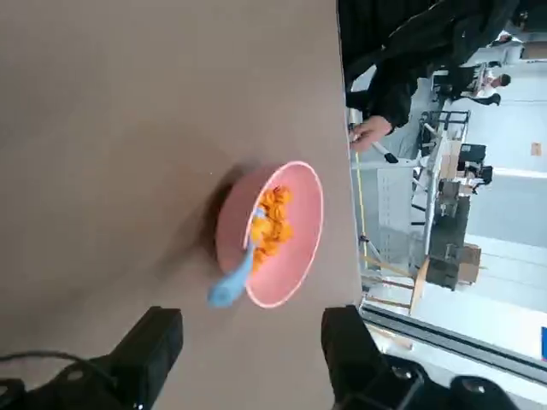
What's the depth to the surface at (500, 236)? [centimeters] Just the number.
485.5
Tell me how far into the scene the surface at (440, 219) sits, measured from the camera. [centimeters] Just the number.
256.6
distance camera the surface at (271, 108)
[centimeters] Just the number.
34.6
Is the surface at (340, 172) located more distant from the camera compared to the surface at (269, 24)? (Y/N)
Y
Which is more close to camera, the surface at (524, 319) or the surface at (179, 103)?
surface at (179, 103)
